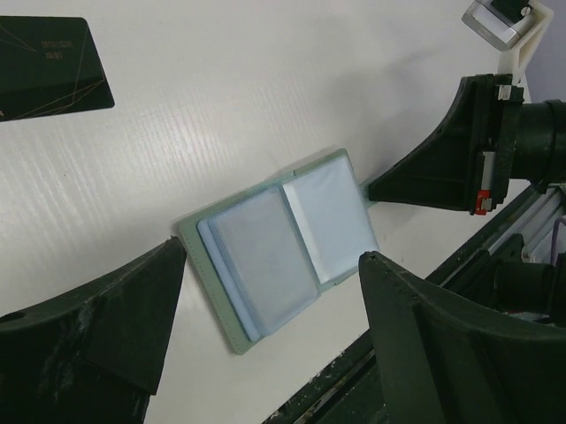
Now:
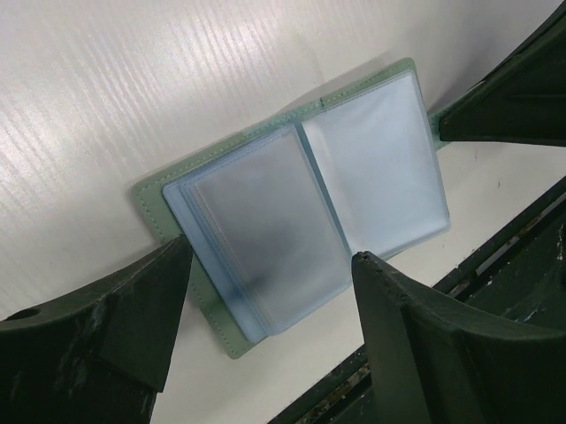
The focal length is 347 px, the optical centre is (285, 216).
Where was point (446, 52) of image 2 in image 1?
[365, 147]
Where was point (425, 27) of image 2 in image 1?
[352, 132]
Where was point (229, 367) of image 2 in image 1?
[235, 362]
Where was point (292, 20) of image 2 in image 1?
[274, 126]
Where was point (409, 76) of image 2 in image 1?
[344, 158]
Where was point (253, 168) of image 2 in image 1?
[253, 213]
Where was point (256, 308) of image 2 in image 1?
[255, 314]
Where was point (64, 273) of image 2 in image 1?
hidden
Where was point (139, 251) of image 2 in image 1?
hidden
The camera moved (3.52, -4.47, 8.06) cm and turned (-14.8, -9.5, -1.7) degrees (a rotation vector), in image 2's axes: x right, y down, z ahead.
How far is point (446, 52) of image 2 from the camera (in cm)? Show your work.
In image 1: (365, 147)
Lens distortion: small
Without the rotation = (365, 147) rotated by (14.8, 9.5, 1.7) degrees = (444, 43)
Shift in y = 43 - 52 = -9 px, too small to triangulate
Depth ≈ 21.2 cm
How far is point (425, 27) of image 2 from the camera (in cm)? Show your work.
In image 1: (352, 132)
Lens distortion: small
Without the rotation = (352, 132) rotated by (14.8, 9.5, 1.7) degrees = (430, 24)
Shift in x = 430 - 425 = 5 px, too small to triangulate
Depth ≈ 20.2 cm
